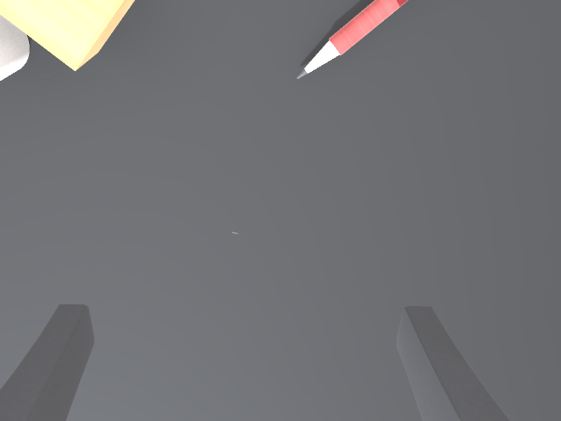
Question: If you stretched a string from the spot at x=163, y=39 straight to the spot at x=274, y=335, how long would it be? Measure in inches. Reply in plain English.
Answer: The vector from the spot at x=163, y=39 to the spot at x=274, y=335 has a length of 6 inches.

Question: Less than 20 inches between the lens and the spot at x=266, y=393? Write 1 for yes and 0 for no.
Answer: 1

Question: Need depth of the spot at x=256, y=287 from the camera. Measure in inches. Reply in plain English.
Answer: From the lens, the spot at x=256, y=287 is about 10 inches away.

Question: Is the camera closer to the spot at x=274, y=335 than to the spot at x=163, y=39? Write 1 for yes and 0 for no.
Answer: 0

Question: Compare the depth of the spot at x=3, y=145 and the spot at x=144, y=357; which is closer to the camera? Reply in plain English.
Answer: The spot at x=3, y=145 and the spot at x=144, y=357 differ in depth, and the closer of them is the spot at x=3, y=145.

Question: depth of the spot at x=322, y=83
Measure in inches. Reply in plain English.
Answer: The spot at x=322, y=83 lies at roughly 8 inches from the camera.

